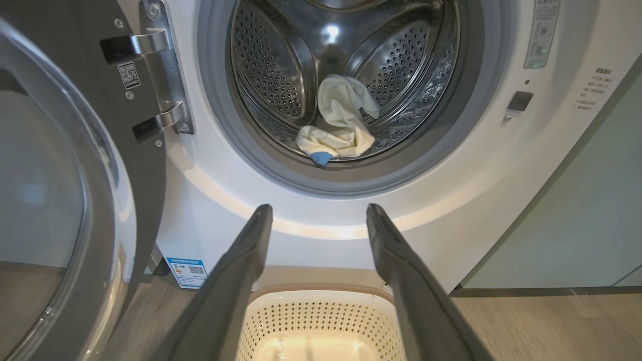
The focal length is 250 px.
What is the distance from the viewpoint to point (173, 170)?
0.314 meters

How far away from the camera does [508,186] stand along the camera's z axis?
326 mm

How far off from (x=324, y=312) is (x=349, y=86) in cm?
41.6

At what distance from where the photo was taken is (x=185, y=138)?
302 millimetres

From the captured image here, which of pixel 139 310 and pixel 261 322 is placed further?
pixel 139 310

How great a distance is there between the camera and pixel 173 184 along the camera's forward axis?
0.328 meters

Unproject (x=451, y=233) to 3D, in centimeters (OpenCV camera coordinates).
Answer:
(21.0, 9.3, 38.9)

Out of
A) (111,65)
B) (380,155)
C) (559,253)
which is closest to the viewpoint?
(111,65)

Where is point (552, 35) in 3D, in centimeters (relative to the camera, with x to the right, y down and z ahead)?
(22.7, -13.8, 22.5)

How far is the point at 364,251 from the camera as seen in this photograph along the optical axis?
423 millimetres

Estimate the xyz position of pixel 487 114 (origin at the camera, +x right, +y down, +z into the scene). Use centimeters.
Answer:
(19.7, -7.3, 28.2)

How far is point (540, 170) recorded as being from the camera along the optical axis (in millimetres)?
310

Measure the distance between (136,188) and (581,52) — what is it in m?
0.453

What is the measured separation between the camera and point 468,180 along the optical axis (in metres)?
0.336

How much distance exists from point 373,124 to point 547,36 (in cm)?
24.6

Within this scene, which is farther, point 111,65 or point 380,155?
point 380,155

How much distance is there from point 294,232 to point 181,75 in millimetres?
263

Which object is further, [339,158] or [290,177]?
[339,158]

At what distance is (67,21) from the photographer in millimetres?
144

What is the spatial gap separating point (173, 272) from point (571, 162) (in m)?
0.677

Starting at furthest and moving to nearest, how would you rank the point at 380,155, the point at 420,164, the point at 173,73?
the point at 380,155, the point at 420,164, the point at 173,73

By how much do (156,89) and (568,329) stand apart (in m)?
0.913

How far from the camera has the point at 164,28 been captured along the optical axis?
22.3 centimetres
